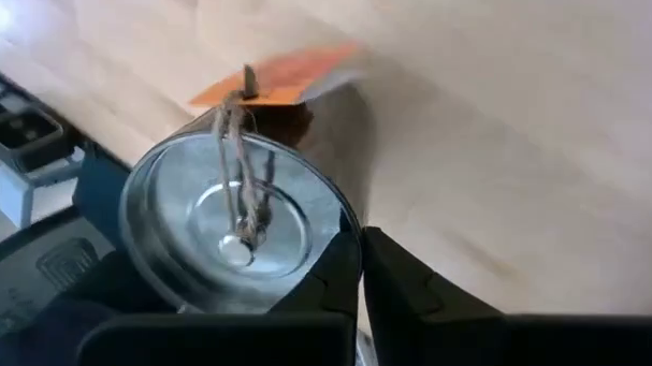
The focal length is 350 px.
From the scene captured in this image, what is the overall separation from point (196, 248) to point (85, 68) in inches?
5.02

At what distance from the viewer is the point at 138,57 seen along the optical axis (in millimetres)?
167

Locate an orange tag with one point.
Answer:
[274, 82]

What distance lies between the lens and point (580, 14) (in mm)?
100

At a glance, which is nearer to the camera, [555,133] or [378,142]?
[555,133]

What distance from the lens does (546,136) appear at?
11.8 centimetres

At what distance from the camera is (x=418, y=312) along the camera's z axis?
0.191 feet

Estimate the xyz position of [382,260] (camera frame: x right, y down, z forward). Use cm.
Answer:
(1.3, 1.8, 8.0)

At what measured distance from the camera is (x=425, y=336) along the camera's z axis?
0.05 metres

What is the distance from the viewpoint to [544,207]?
13.0 cm

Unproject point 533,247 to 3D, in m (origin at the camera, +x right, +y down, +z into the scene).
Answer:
(0.083, 0.026, 0.138)

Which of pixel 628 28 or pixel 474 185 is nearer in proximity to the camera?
pixel 628 28

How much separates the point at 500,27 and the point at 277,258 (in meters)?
0.11

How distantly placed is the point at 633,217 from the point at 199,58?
0.593 ft

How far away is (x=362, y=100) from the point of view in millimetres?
136

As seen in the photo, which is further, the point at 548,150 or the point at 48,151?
the point at 48,151

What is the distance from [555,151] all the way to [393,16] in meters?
0.07

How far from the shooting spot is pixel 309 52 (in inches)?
5.33
